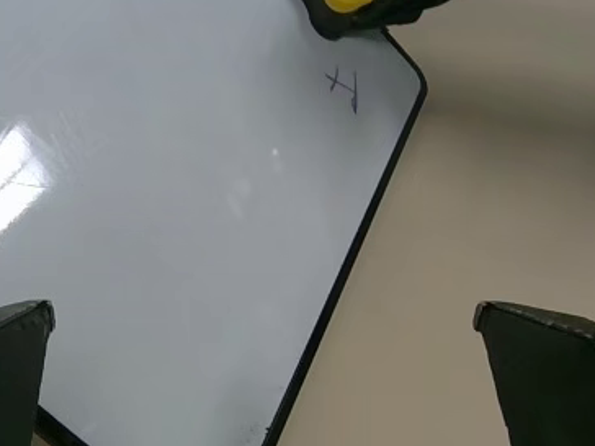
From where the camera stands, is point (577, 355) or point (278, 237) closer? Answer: Point (577, 355)
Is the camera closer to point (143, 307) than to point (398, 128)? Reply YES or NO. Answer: YES
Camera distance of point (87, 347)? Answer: About 17.0 cm
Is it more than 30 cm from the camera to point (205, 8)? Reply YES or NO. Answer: NO
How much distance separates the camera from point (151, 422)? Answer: About 17.5 cm
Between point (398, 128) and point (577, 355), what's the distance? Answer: About 24.9 cm
